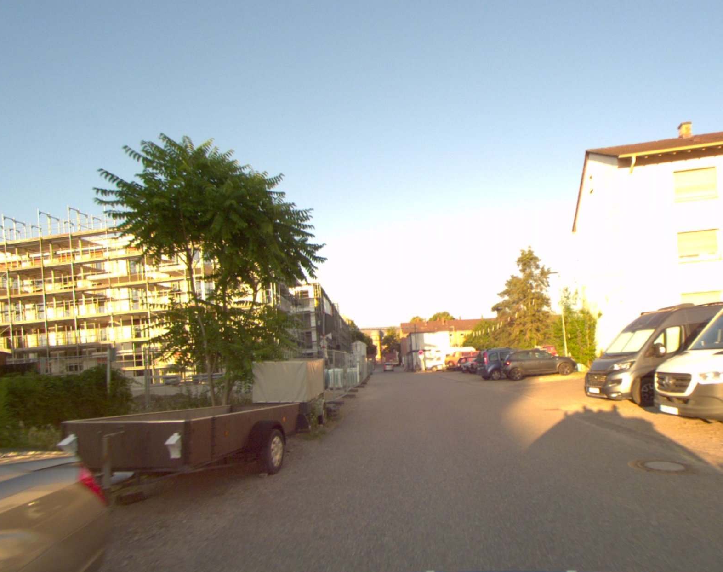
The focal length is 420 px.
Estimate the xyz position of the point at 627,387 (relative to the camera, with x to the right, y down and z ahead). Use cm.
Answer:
(655, 238, 905)

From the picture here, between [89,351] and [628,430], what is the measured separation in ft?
133

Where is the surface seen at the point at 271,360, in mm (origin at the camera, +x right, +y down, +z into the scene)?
(-1885, 1687, 9617)

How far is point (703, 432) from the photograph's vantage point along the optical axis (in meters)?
6.46

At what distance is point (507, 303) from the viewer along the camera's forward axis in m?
76.5

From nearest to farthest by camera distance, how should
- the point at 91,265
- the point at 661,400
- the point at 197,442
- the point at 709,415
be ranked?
the point at 197,442 < the point at 709,415 < the point at 661,400 < the point at 91,265

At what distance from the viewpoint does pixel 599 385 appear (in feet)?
32.4

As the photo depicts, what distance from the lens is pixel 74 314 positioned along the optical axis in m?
34.2

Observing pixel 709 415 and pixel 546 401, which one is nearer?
pixel 709 415

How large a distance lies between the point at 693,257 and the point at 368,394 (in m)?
16.3

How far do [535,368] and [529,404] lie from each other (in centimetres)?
911

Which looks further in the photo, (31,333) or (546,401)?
(31,333)

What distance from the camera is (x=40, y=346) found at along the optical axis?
39.4 m

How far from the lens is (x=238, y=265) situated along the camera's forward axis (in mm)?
9835

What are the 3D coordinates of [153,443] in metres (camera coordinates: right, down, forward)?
(-2.00, 1.57, 4.32)

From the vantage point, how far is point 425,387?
22.7m

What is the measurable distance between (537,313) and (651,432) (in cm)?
6402

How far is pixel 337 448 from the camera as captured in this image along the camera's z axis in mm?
7803

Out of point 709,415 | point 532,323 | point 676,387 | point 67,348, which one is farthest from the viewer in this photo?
point 532,323

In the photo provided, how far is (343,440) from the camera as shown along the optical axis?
28.5 ft

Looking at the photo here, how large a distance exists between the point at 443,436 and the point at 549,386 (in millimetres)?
9976

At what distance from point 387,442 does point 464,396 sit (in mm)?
8395

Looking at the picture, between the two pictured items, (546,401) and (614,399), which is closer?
(614,399)
